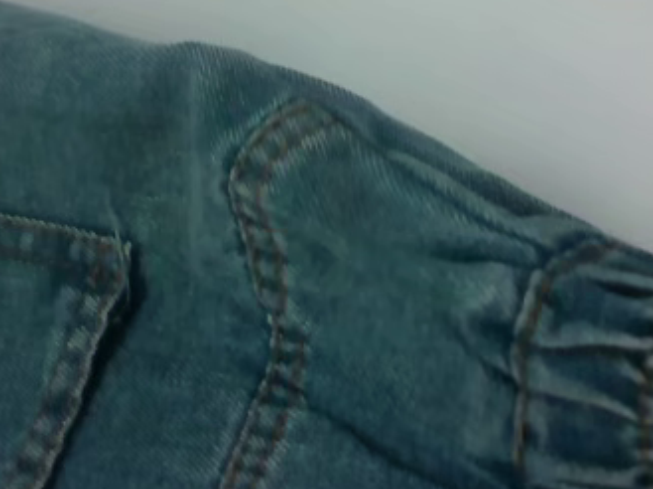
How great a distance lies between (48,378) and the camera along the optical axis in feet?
0.823

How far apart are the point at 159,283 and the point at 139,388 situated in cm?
2.3

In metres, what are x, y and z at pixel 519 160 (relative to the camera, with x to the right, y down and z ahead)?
(0.043, -0.019, 0.272)

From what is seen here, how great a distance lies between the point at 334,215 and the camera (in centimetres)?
23.6

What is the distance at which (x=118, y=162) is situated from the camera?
263mm

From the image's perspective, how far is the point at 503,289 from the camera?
21.9cm

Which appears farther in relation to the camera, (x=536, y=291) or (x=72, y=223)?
(x=72, y=223)

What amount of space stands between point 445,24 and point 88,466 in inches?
5.22

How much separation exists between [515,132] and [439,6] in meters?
0.039

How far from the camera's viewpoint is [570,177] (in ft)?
0.880

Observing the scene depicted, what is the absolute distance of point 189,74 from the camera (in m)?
0.258

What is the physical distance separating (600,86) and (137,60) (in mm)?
104

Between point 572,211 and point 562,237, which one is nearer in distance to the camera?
point 562,237

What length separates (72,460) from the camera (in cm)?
24.5

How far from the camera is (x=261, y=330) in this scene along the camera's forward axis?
0.798 ft

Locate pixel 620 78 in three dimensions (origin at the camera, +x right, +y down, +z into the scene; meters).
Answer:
(0.066, -0.037, 0.276)

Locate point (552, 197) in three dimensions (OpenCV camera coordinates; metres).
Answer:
(0.049, -0.010, 0.267)

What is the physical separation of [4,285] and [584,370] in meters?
0.126

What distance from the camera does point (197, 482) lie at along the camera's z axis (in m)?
0.237

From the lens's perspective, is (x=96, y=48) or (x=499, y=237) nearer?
(x=499, y=237)

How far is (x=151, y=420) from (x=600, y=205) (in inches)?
4.18
